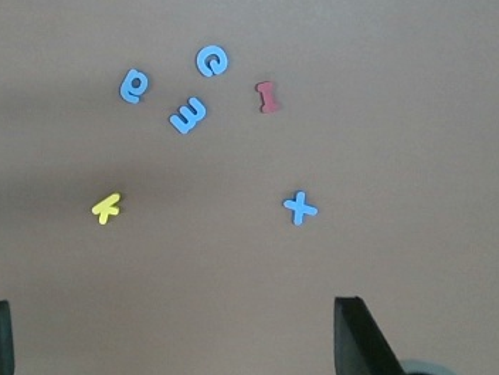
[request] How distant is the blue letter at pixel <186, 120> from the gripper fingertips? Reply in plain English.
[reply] Distance from the fingertips to the blue letter at pixel <186, 120>: 41.7 centimetres.
